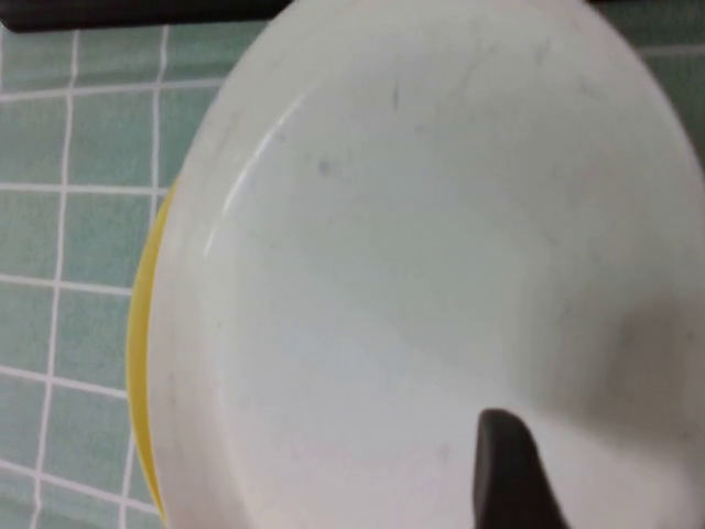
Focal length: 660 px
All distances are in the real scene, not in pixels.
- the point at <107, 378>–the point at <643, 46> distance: 9 inches
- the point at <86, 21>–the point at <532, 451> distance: 10 inches
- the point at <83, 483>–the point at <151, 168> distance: 5 inches
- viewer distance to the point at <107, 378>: 11 inches
